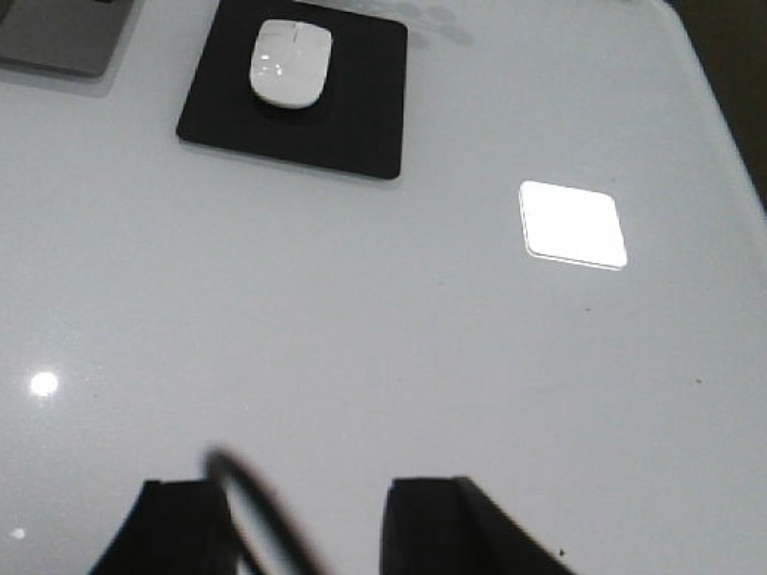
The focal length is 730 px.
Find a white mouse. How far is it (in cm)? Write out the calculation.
Location: (290, 50)
Opposite edges: (251, 58), (327, 70)
Apparent size = sqrt((327 - 251)^2 + (70 - 58)^2) = 77 px
True size: about 5.8 cm
Depth = focal length * true size / apparent size = 730 * 5.8 / 77 = 55.0 cm
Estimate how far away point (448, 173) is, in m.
0.541
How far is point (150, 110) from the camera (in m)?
0.535
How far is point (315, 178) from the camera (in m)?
0.517
